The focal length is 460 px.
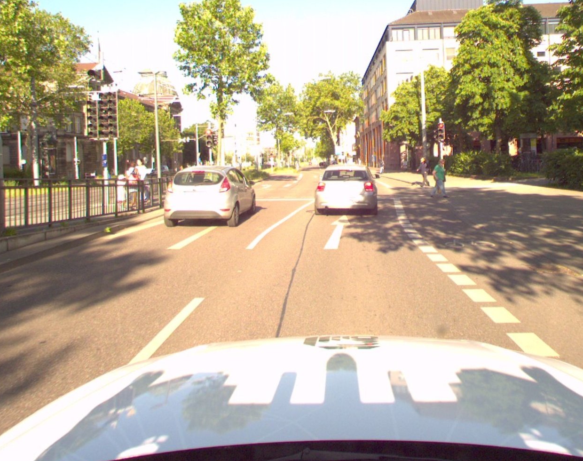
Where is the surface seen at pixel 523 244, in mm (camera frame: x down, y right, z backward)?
(249, 4115, -7808)

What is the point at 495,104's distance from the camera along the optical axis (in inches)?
995

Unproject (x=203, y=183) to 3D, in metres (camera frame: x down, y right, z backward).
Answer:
(-1.25, -2.24, -12.11)

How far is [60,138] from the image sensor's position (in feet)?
230

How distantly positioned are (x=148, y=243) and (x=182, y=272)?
2.56m

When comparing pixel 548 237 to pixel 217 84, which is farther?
pixel 217 84

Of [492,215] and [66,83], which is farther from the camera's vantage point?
[66,83]

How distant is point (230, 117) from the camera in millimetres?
28226

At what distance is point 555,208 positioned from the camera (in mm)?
11930

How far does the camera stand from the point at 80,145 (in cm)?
7574

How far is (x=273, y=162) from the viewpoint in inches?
2566

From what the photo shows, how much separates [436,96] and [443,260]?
38368mm

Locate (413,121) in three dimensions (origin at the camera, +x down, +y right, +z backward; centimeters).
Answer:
(-1013, 1165, -4126)

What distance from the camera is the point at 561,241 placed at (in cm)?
784

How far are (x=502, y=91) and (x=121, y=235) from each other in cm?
2341

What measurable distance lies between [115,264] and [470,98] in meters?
25.4

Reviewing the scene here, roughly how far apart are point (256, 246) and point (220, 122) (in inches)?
809

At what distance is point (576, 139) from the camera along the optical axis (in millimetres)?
62424

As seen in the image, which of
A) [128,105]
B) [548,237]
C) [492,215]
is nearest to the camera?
[548,237]

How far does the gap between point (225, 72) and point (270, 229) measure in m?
15.9

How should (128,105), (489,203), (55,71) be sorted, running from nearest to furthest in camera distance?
(489,203) < (55,71) < (128,105)

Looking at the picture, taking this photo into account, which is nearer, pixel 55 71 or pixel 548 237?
pixel 548 237

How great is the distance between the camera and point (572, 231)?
8.59 metres
